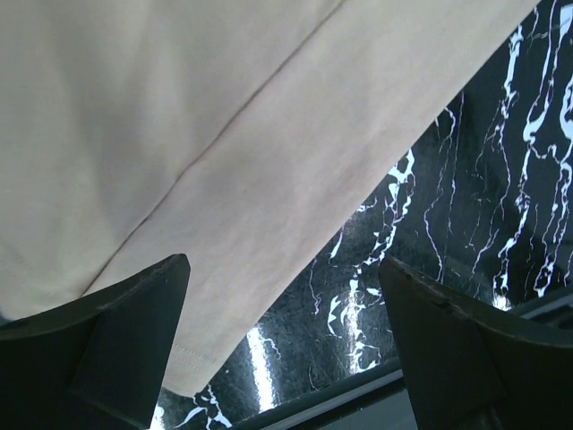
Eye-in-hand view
[request] What's the camera depth reading for pixel (431,258)?
[reply] 27.6 cm
[request] Which of these is closer to the viewer: pixel (502,142) or pixel (118,310)?
[reply] pixel (118,310)
[request] is the camera less than 10 cm away from pixel (196,314)
[reply] nope
[request] What's the as-the-crow-flies distance from pixel (502,142) to pixel (148,98)?
[reply] 24.8 cm
[request] Figure out whether pixel (346,376) or pixel (478,330) is nearer the camera.
[reply] pixel (478,330)
[request] Depth to pixel (148,98), please.
[reply] 16.3 cm
[request] How far is it from pixel (431,258) over to pixel (196,314)?
[reply] 18.3 cm
